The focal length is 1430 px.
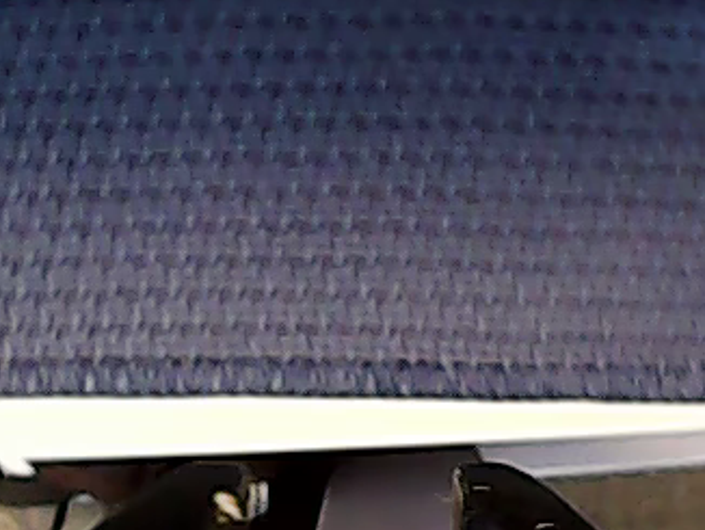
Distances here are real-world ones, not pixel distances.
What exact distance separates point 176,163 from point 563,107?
0.172 feet

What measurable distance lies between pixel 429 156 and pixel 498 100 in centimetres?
1.2

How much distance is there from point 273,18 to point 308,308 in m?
0.039

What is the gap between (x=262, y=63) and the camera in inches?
7.40

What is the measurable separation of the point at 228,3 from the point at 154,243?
0.110 ft

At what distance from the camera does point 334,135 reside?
0.622ft

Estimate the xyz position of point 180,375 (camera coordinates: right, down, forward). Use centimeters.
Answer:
(-2.4, 1.5, 19.5)

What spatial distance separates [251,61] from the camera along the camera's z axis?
7.39 inches

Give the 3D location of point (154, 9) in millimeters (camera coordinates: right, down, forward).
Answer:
(-26, -34, 186)

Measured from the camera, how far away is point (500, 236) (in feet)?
0.630

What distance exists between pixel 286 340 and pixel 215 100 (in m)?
0.034

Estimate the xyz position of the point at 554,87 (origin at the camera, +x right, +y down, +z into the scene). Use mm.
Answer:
(27, -24, 189)

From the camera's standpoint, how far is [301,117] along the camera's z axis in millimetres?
189

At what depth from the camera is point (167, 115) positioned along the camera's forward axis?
0.189 metres

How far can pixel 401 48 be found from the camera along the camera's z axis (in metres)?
0.188

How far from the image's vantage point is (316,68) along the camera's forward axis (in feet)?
0.617

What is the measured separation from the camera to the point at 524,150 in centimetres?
19.0

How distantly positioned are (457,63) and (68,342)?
6.5 centimetres
